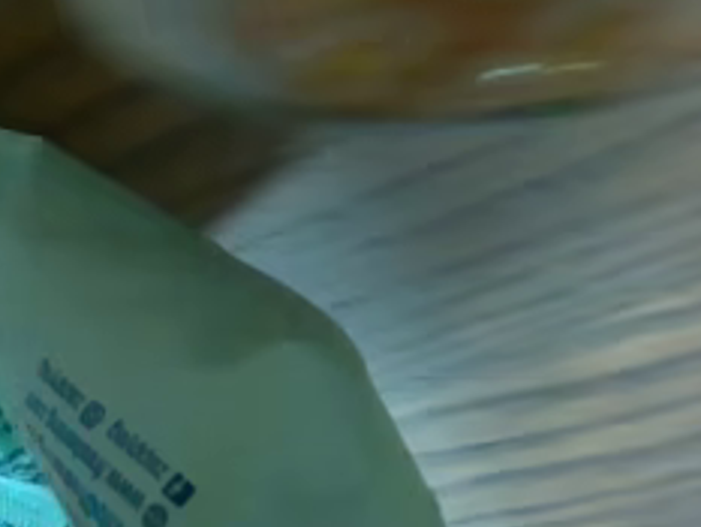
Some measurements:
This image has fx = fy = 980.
camera range to the point at (281, 179) (cm): 13.6
the point at (600, 188) distance to camera (cm): 14.3
the point at (160, 46) depth value (cm): 12.3
distance camera to the point at (176, 31) (cm): 12.2
distance camera to the point at (389, 155) (cm): 13.6
